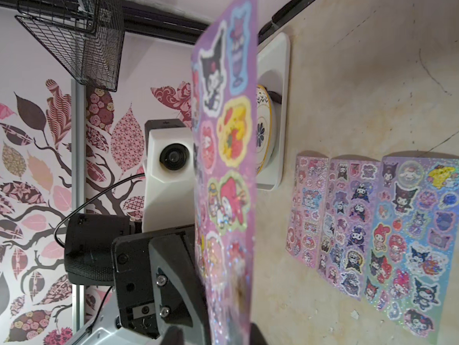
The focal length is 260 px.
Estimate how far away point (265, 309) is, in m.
0.577
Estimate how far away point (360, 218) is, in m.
0.339
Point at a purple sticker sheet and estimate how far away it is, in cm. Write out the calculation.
Location: (423, 184)
Edge pixels: (397, 323), (426, 158)
Apparent size = √((426 - 397)² + (323 - 158)²) = 168 px
True size ≈ 16.8 cm
Distance = focal length · true size / apparent size = 260 · 16.8 / 168 = 26.0 cm
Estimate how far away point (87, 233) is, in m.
0.254
